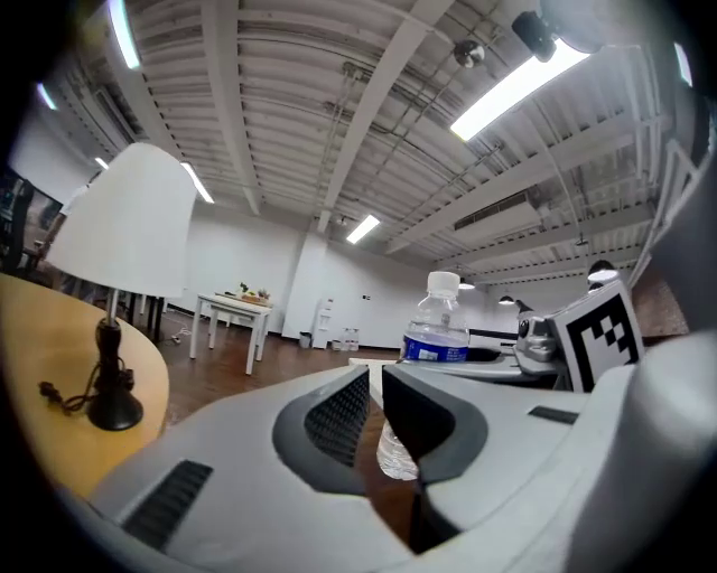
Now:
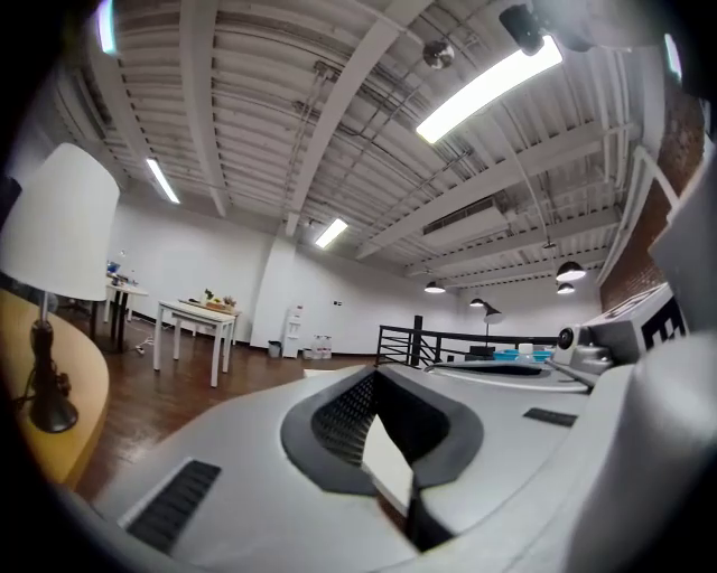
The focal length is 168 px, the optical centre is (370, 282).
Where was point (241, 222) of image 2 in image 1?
[274, 219]
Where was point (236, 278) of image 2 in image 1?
[270, 272]
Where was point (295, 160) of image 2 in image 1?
[327, 159]
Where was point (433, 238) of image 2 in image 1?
[463, 234]
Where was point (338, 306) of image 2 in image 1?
[367, 300]
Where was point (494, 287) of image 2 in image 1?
[524, 284]
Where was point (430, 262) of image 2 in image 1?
[460, 257]
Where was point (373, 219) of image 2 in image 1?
[404, 215]
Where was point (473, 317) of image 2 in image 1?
[503, 314]
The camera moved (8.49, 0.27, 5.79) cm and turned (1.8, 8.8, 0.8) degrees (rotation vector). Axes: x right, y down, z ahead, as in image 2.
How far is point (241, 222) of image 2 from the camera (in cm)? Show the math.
In image 1: (274, 219)
Lens distortion: too large to triangulate
Depth ~ 296.5 cm
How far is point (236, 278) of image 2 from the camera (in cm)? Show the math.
In image 1: (270, 272)
Lens distortion: too large to triangulate
Depth ~ 288.4 cm
